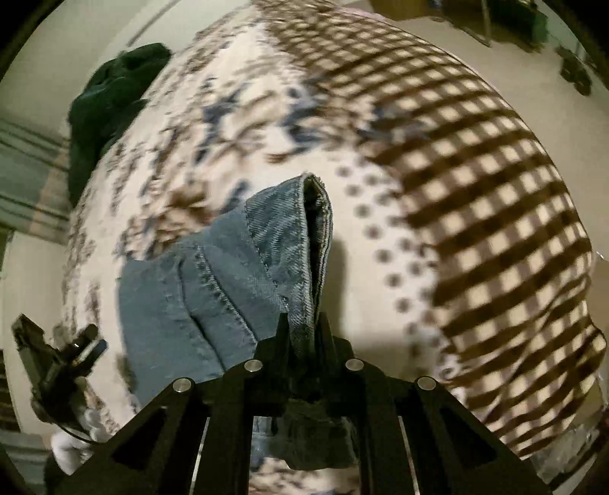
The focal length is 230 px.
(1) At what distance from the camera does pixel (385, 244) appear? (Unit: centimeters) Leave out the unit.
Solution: 16.9
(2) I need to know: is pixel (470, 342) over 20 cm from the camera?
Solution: No.
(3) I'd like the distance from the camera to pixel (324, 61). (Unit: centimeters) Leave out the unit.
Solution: 22.9
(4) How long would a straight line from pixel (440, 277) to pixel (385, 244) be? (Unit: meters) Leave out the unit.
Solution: 0.049
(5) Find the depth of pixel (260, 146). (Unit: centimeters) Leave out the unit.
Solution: 23.4
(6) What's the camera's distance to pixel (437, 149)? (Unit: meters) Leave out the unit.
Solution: 0.160
